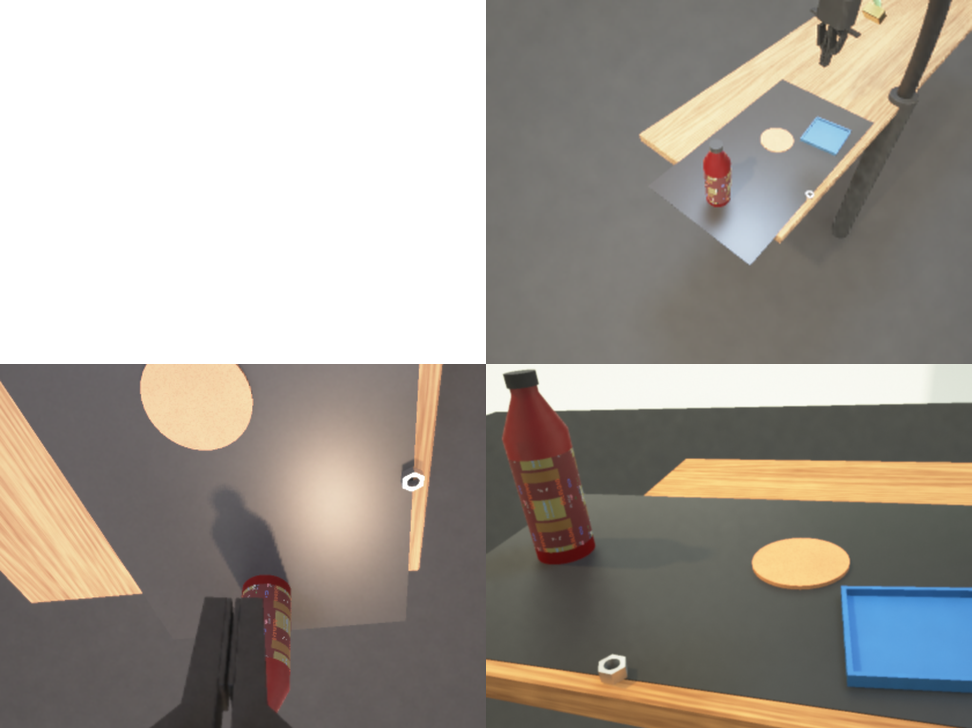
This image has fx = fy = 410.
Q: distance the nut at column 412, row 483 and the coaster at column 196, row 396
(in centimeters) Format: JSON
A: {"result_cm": 21.6}
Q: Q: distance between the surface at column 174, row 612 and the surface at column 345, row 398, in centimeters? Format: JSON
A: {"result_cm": 37.1}
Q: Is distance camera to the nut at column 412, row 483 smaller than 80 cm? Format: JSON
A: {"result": true}
